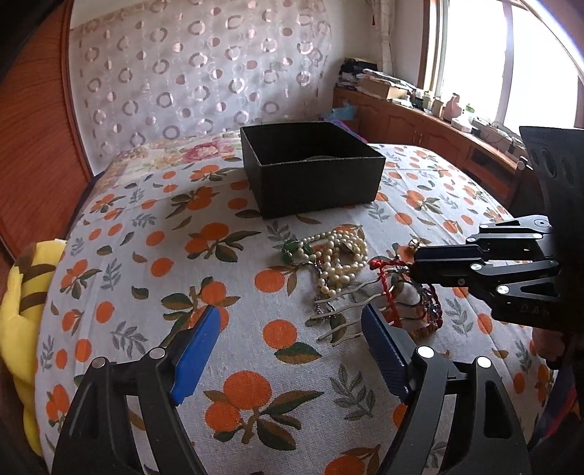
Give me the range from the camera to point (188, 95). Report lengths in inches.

56.1

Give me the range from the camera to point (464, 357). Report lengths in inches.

4.5

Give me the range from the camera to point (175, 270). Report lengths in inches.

6.5

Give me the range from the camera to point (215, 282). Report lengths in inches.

6.3

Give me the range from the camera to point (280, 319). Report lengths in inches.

5.6

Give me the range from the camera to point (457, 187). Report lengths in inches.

11.6

